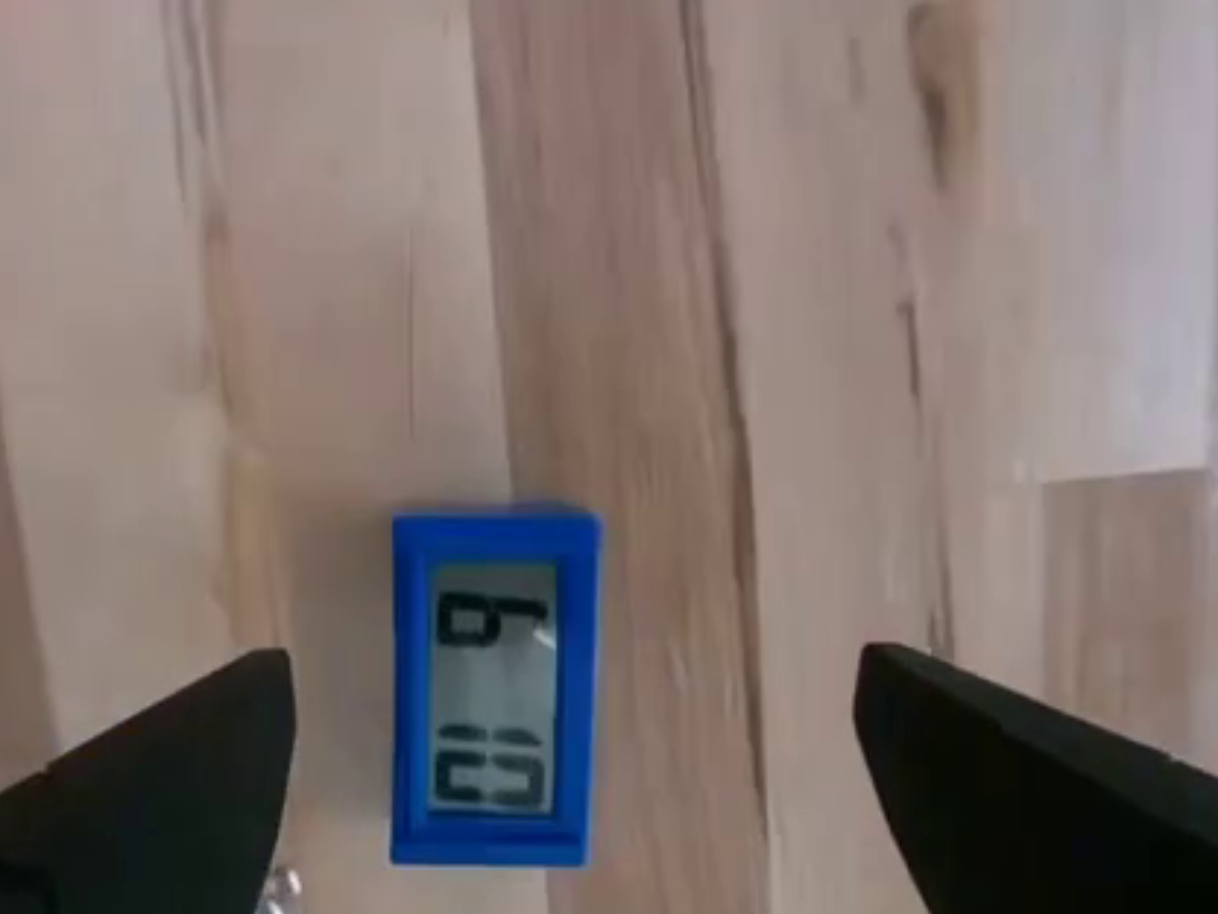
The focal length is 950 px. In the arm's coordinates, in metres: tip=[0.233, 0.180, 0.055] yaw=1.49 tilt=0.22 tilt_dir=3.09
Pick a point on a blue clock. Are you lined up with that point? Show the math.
Blue clock: pixel (493, 689)
Spot straight below the gripper: (570, 578)
Error right in the picture ≈ -0.013 m
Error up in the picture ≈ -0.020 m
Picture right, in the arm's axes = (cos(yaw), sin(yaw)) = (cos(1.49), sin(1.49)) = (0.081, 0.997)
Picture up, in the arm's axes = (-sin(yaw), cos(yaw)) = (-0.997, 0.081)
Move = error right × picture right + error up × picture up = -0.013 × (0.081, 0.997) + (-0.020) × (-0.997, 0.081) = (0.019, -0.015) m
Target = tip + move = (0.233, 0.180) + (0.019, -0.015) = (0.252, 0.165) m
Length of the move = √(0.019² + (-0.015)²) = 0.024 m
Lined up (within 0.02 m)? 0.024 ≥ 0.02, so no
